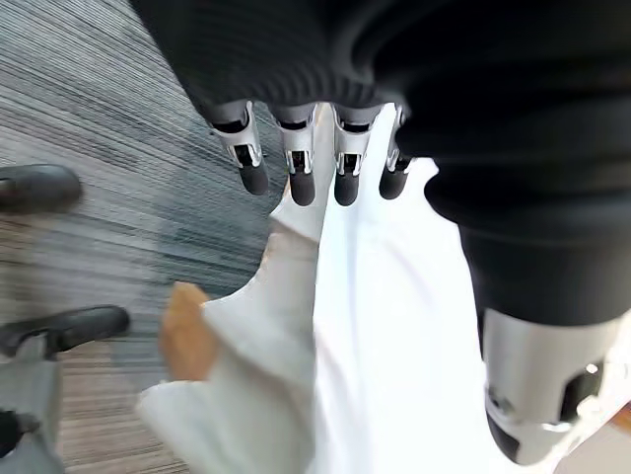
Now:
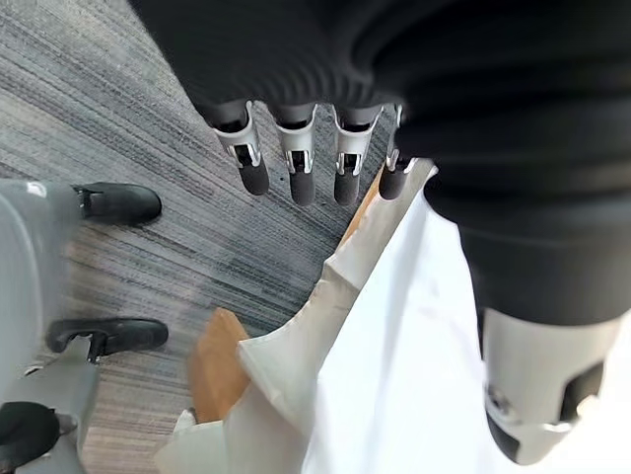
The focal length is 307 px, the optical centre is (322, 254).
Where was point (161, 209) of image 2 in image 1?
[81, 187]
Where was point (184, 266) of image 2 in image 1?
[127, 245]
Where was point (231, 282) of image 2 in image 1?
[183, 254]
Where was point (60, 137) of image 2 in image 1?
out of view
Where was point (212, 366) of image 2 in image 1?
[181, 339]
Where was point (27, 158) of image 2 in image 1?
out of view
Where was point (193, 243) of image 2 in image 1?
[130, 219]
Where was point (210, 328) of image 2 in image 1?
[173, 303]
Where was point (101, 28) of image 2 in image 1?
out of view
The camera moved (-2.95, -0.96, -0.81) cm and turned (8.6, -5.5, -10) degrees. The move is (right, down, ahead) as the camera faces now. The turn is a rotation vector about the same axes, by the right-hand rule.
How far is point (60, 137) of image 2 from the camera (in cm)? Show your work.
Same point in image 1: out of view, so can't triangulate
Depth: about 47.6 cm
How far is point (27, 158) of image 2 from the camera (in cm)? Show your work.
Same point in image 1: out of view, so can't triangulate
Depth: about 46.4 cm
